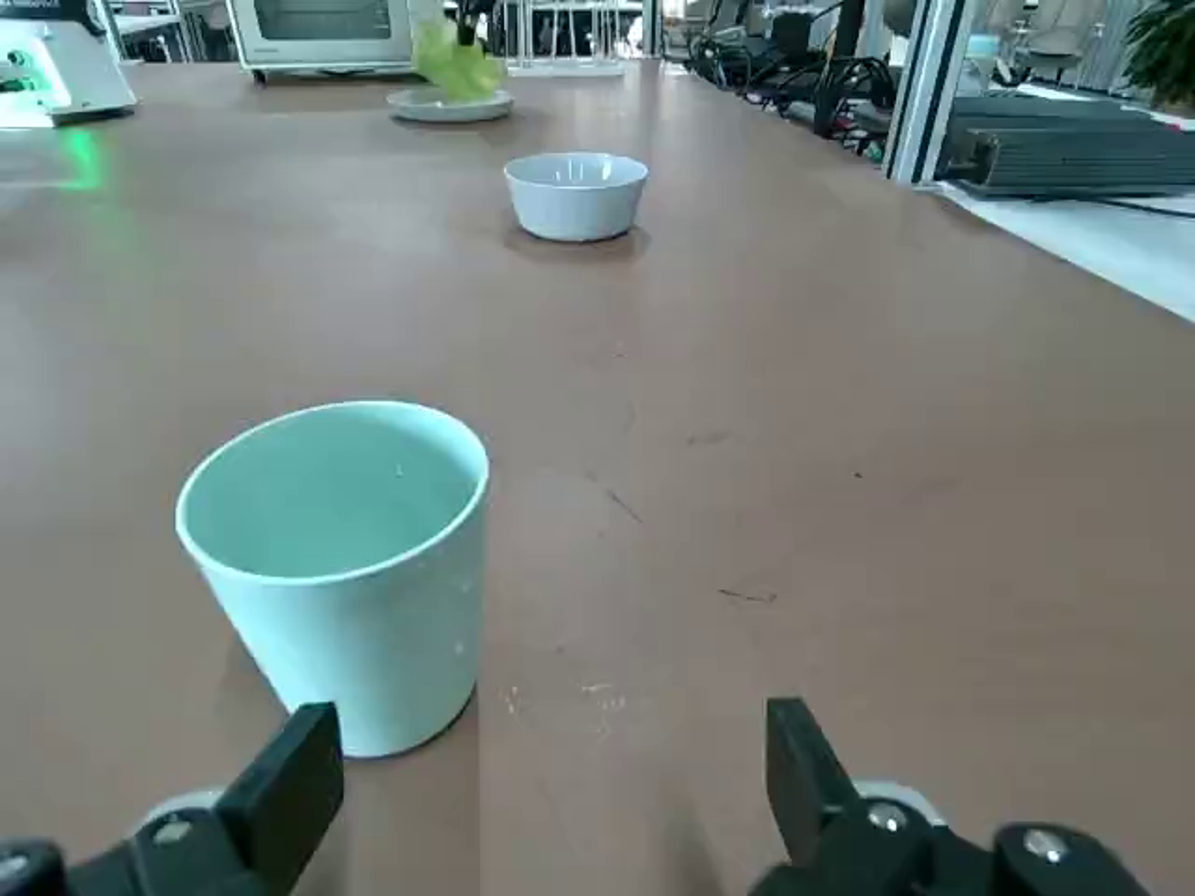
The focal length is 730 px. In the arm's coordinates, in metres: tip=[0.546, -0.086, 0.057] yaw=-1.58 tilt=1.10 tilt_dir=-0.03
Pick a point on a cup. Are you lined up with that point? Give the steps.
Cup: pixel (329, 527)
Where the gripper would land, going straight down: (563, 847)
Offset right in the picture ≈ -0.077 m
Offset up in the picture ≈ 0.077 m
Picture right, in the arm's axes = (cos(yaw), sin(yaw)) = (cos(-1.58), sin(-1.58)) = (-0.009, -1.000)
Picture up, in the arm's axes = (-sin(yaw), cos(yaw)) = (1.000, -0.009)
Move = offset right * picture right + offset up * picture up = -0.077 * (-0.009, -1.000) + 0.077 * (1.000, -0.009) = (0.078, 0.076) m
Target = tip + move = (0.546, -0.086) + (0.078, 0.076) = (0.624, -0.010) m
Distance to move = sqrt(0.078^2 + 0.076^2) = 0.109 m
Lined up (within 0.02 m)? 0.109 >= 0.02, so no
